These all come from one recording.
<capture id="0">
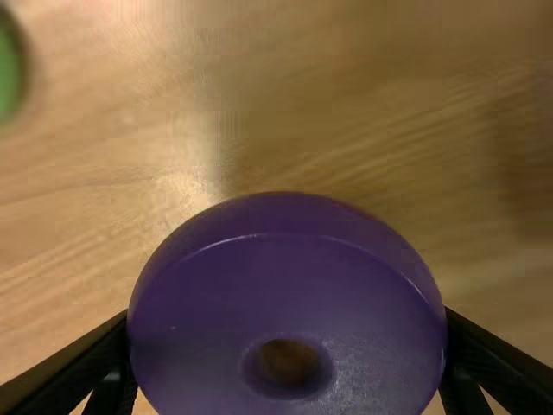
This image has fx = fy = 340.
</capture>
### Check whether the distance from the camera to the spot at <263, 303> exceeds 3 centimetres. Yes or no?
Yes.

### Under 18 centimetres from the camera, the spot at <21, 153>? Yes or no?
Yes.

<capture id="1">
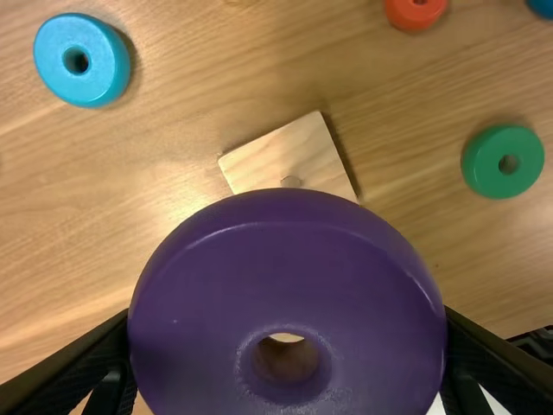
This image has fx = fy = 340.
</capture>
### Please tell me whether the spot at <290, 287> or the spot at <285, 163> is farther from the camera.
The spot at <285, 163>.

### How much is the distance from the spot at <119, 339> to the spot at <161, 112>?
21.5 centimetres.

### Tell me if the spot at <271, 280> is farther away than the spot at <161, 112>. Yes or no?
No.

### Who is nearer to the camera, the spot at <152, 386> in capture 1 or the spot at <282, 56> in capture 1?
The spot at <152, 386> in capture 1.

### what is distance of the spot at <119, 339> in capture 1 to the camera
7.8 centimetres.

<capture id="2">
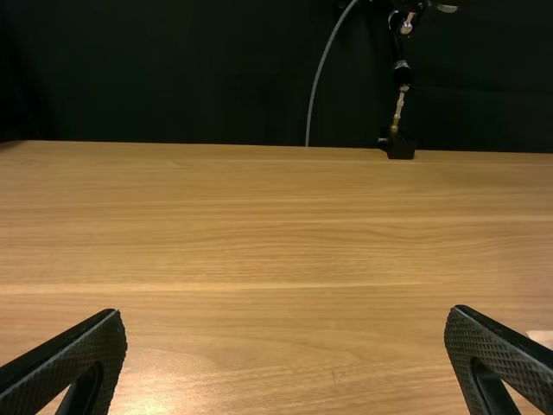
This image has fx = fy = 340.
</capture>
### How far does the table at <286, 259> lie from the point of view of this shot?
34.3 centimetres.

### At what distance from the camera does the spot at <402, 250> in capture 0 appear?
7.7 centimetres.

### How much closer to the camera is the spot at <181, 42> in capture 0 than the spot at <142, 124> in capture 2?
56.6 centimetres.

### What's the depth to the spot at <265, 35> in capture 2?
61.6 centimetres.

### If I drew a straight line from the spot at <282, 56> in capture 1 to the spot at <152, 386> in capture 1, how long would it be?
23.1 centimetres.

